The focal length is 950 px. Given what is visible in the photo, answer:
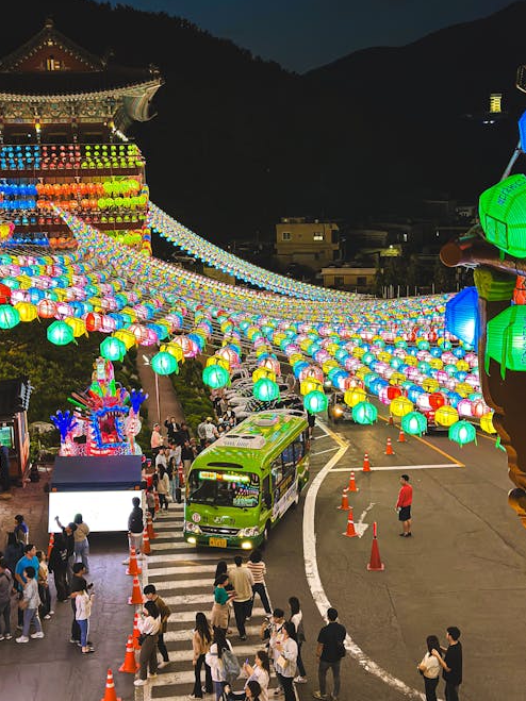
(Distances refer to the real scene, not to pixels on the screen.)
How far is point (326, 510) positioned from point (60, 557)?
271 inches

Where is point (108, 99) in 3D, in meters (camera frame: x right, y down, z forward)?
(-9.14, -14.83, 55.80)

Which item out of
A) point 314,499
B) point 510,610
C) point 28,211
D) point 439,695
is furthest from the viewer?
point 28,211

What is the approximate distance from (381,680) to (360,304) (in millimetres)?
19309

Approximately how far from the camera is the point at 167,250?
73.9 meters

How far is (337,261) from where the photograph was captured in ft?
256

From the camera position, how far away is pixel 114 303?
72.2ft

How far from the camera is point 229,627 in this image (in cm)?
1397

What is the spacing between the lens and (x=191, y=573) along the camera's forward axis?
1618 centimetres

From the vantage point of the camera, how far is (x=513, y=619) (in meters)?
13.8

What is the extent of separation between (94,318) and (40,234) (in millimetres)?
34315

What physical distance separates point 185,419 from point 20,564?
15.1 metres

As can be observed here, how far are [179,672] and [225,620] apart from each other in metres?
0.88

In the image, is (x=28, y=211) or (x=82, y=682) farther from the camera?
(x=28, y=211)

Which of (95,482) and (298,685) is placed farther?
(95,482)

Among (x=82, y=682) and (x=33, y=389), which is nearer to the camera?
(x=82, y=682)

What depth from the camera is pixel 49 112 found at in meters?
56.2

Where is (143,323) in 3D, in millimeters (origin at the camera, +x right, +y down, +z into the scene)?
(-2830, -629, 22343)

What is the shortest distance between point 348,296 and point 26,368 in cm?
1342

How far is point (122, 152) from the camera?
179 feet

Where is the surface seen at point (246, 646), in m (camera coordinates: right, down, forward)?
(-0.23, 4.14, 13.22)

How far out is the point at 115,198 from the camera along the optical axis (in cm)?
5402

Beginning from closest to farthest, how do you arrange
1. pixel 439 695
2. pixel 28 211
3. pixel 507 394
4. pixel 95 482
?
pixel 507 394
pixel 439 695
pixel 95 482
pixel 28 211
